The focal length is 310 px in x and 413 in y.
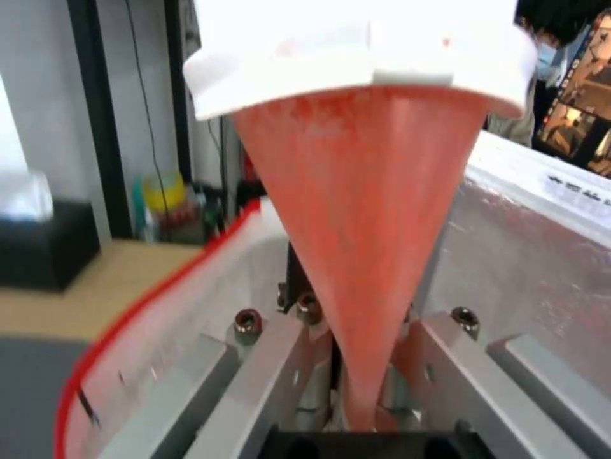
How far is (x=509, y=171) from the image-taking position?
262mm

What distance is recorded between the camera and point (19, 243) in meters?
0.520

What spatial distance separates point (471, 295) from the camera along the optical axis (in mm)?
293

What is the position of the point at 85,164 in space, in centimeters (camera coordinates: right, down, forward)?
(-60.2, -13.4, 80.2)

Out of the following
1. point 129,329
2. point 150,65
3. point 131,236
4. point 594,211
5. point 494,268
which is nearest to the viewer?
point 129,329

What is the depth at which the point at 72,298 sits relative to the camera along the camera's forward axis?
0.567m

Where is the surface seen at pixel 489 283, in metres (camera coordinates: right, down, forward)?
(0.167, 0.037, 0.282)

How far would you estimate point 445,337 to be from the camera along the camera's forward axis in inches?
3.29

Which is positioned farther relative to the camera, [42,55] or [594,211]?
[42,55]

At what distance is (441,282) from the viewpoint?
0.313 m

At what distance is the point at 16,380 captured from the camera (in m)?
0.440

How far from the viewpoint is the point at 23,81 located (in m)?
0.618

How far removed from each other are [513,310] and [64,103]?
94.3 centimetres

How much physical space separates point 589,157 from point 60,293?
1635mm

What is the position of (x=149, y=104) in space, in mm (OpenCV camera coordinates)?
(-573, -336, 1073)

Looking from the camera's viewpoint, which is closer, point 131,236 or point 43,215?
point 43,215

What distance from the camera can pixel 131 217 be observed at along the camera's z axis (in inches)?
36.21

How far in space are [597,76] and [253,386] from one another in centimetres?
158.6

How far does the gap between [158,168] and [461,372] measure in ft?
4.179

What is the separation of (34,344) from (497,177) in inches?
26.67

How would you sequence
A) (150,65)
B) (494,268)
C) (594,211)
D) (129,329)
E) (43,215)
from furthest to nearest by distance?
(150,65), (43,215), (494,268), (594,211), (129,329)

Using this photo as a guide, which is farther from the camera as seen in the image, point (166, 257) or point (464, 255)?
point (166, 257)

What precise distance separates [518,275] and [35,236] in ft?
2.393
